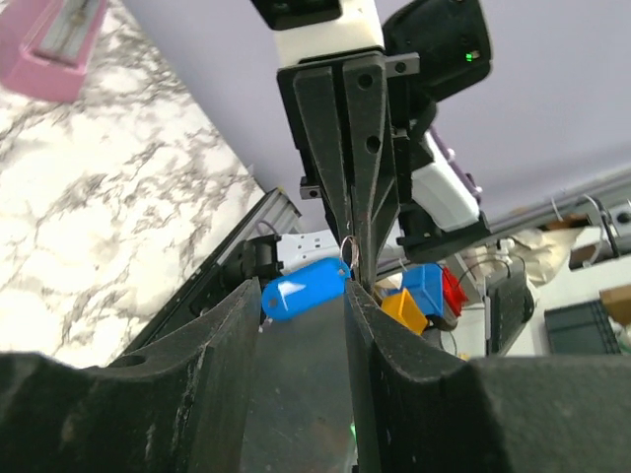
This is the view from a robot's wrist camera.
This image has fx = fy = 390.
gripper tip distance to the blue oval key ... 4.0 centimeters
